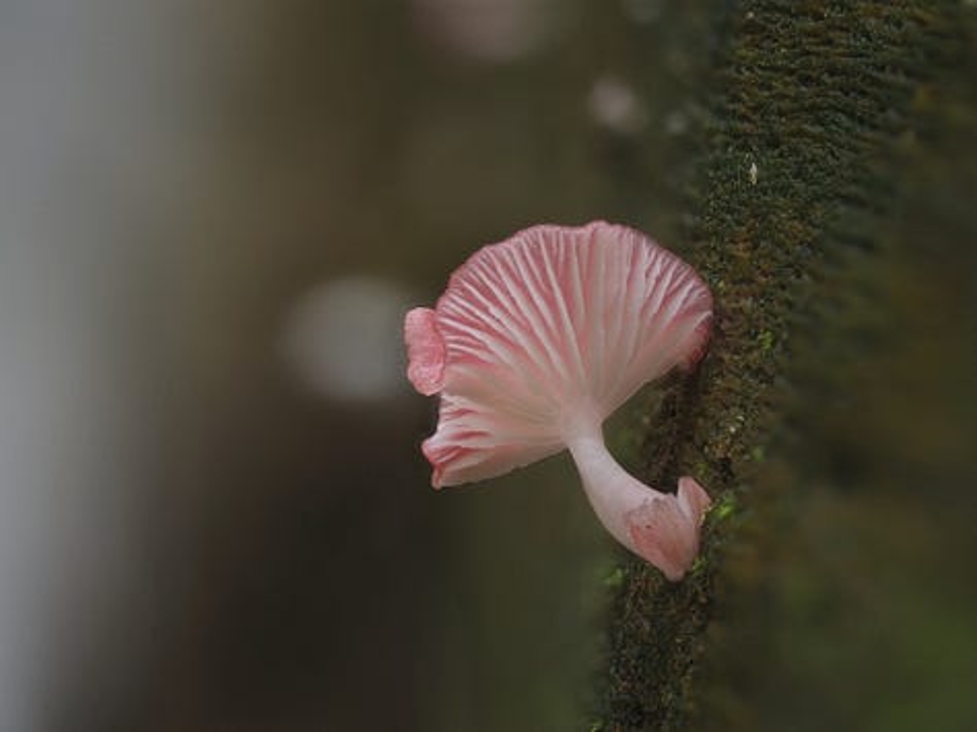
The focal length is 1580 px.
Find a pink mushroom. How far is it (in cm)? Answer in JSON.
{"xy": [561, 370], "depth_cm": 12.6}
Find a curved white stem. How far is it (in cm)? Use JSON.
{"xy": [642, 508], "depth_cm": 12.0}
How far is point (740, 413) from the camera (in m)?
0.125
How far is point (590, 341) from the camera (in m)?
0.126
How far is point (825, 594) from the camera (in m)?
0.092
